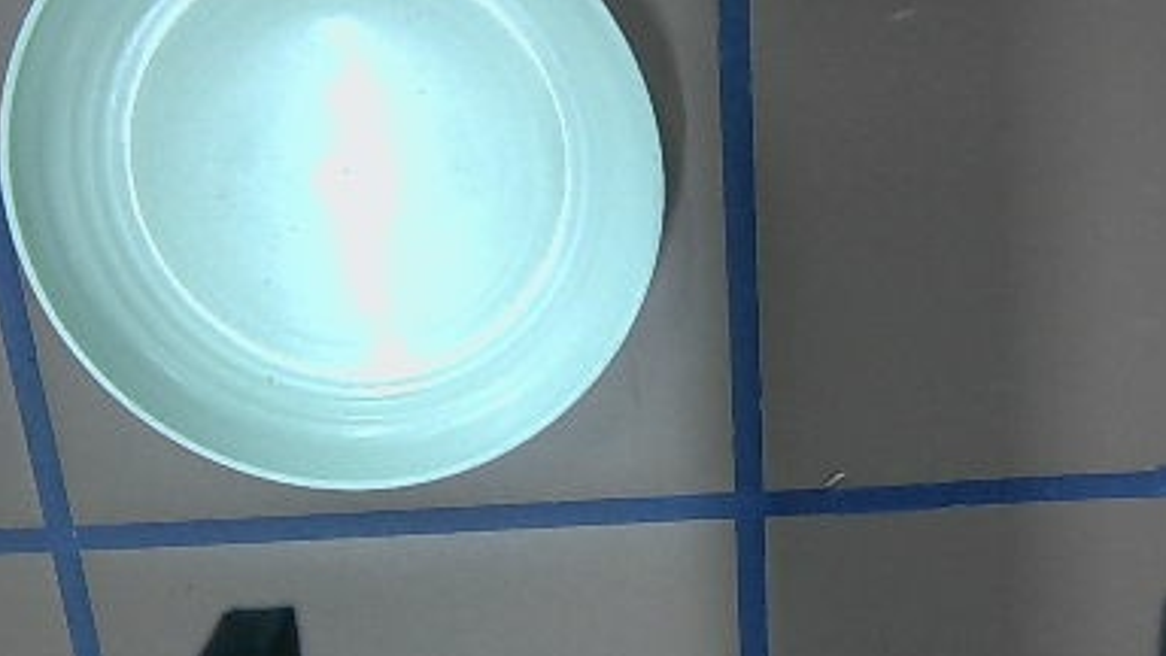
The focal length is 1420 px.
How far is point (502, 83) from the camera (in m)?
0.428
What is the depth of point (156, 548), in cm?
49.4
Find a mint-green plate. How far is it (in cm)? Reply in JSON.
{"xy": [335, 159], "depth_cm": 43.8}
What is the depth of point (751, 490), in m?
0.482
